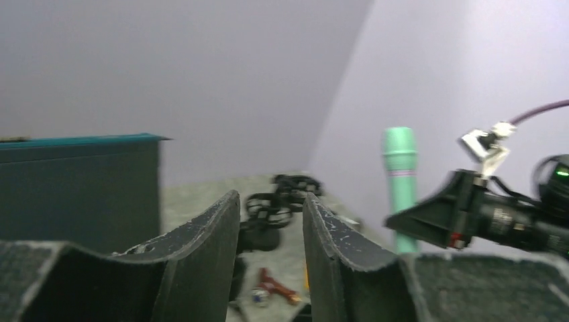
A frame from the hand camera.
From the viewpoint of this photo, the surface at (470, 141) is 0.37 metres away.
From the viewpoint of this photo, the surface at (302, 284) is 0.65 metres away.
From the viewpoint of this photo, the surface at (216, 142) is 0.84 metres away.
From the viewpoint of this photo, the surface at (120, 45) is 0.58 metres away.
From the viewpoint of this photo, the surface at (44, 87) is 0.54 metres away.
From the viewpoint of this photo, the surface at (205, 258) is 0.08 metres away.
